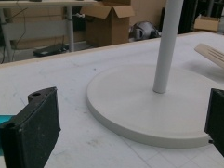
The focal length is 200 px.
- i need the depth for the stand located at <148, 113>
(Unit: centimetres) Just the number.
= 24.4
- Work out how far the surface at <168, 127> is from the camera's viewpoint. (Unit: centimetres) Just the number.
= 22.2
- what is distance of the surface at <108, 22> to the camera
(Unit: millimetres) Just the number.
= 2314
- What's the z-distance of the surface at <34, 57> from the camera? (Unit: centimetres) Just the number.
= 221.8
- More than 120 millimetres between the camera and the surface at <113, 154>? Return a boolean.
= True
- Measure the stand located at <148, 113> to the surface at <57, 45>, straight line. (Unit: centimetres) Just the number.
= 236.6
